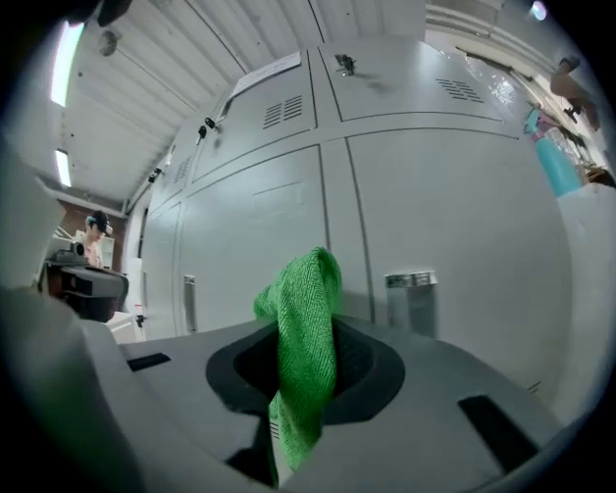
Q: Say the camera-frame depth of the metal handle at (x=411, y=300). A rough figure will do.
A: About 10 cm
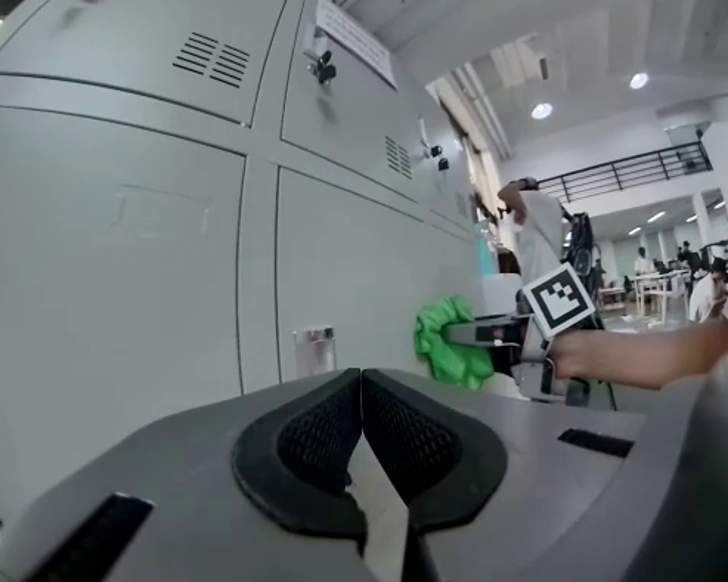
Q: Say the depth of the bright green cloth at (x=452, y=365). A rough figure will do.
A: About 31 cm
